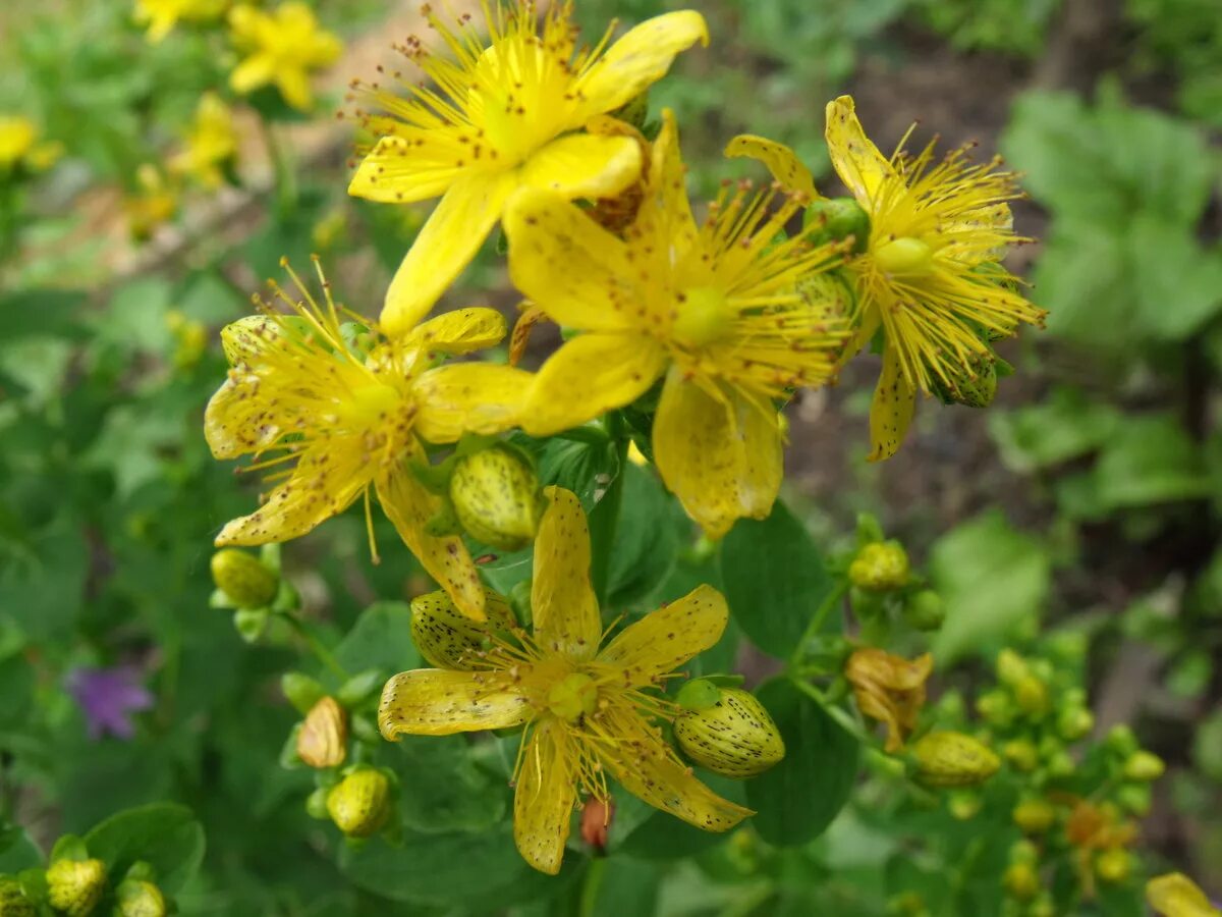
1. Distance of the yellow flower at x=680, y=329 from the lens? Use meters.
Estimated at 0.114 meters.
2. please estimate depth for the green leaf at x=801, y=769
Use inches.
5.3 inches.
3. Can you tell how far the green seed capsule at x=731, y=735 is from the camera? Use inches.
Close to 4.5 inches.
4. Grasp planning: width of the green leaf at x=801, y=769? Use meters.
The green leaf at x=801, y=769: about 0.008 meters.
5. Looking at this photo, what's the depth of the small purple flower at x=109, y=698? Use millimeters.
Depth: 190 millimeters.
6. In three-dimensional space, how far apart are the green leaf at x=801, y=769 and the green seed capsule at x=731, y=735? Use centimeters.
roughly 2.0 centimeters
